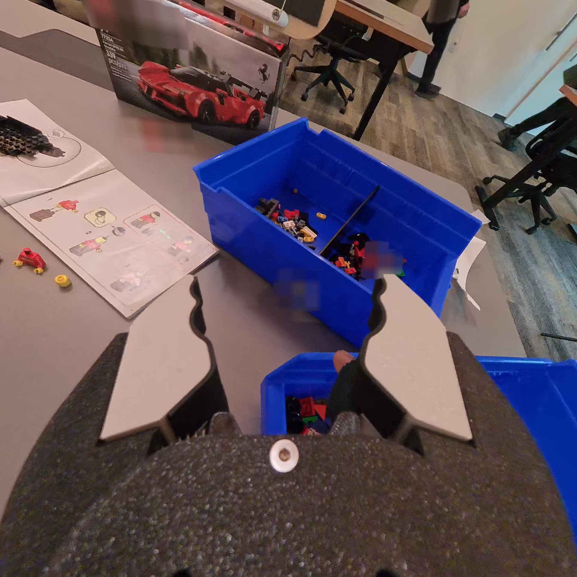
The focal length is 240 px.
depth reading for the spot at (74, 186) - 299mm
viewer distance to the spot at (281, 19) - 359mm
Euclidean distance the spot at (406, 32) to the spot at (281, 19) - 1265mm
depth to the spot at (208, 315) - 265mm
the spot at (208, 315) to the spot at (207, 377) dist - 205mm
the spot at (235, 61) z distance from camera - 333mm
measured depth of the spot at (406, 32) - 1146mm
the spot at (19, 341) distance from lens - 208mm
